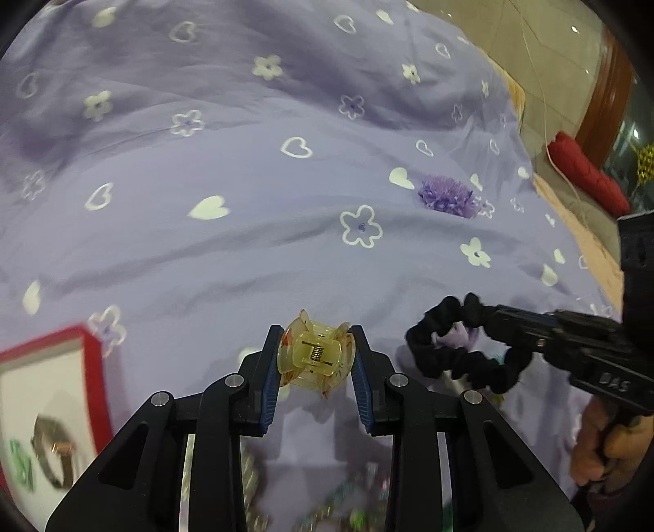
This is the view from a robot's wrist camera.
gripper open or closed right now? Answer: Partly open, around the yellow clip
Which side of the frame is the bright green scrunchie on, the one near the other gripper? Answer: The scrunchie near the other gripper is black, not bright green, and it's on the right side.
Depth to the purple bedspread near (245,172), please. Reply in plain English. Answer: Around 24.9cm.
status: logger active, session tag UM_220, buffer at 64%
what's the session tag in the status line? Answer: UM_220
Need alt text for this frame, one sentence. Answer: A wrist-view shot of a gripper holding a small translucent yellow hair clip above a lavender sheet with hearts and flowers.
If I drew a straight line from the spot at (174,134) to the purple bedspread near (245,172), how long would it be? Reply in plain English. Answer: 12.0cm or so.
